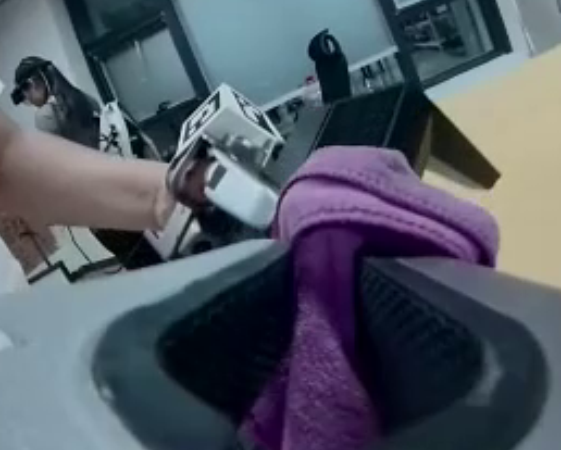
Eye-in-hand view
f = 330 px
Q: For the cloth at <338, 298> and point <351, 61>, which is farther from the camera? Answer in a sentence. Don't guess: give 'none' if it isn't shown.
A: Of the cloth at <338, 298> and point <351, 61>, the more remote from the camera is point <351, 61>.
